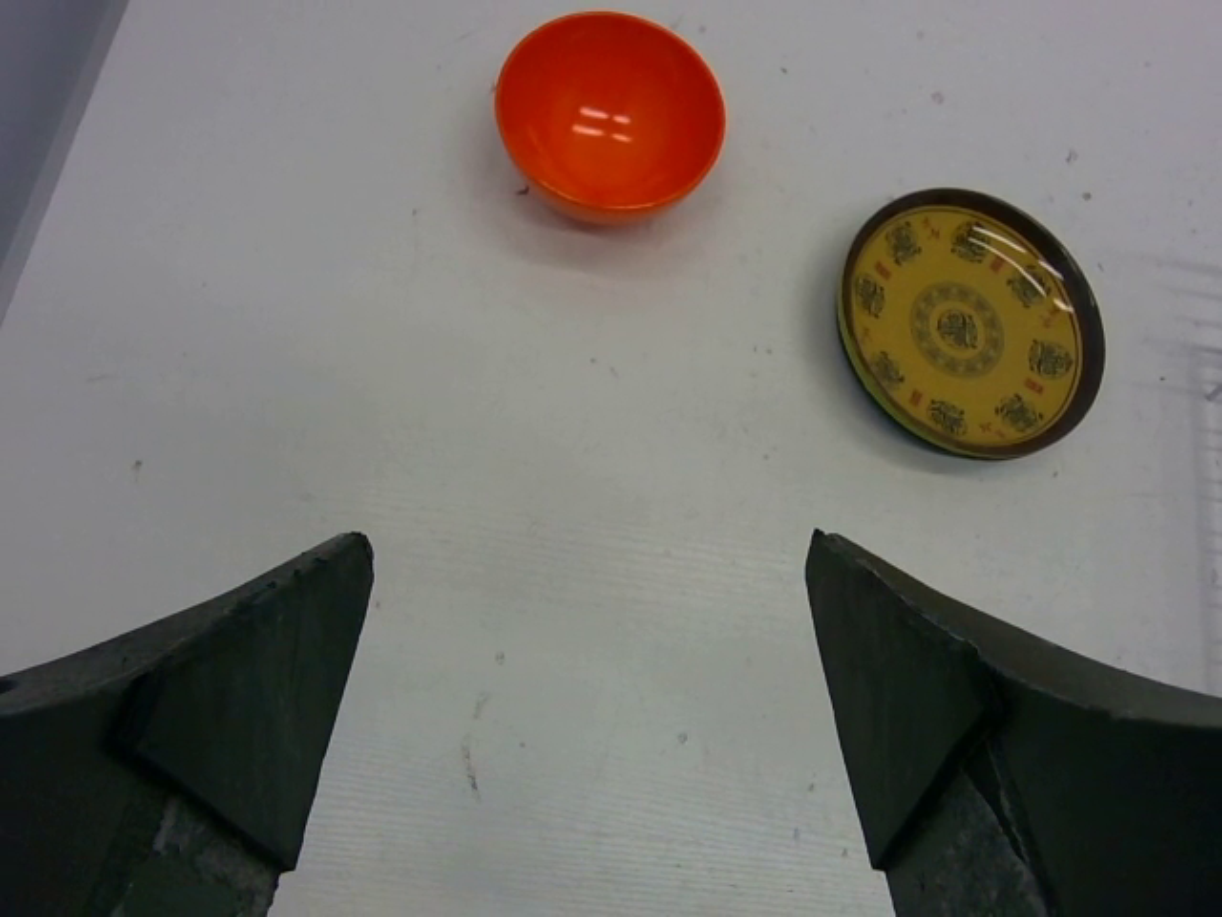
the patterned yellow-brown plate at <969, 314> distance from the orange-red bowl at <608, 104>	223 millimeters
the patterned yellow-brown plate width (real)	151 millimeters
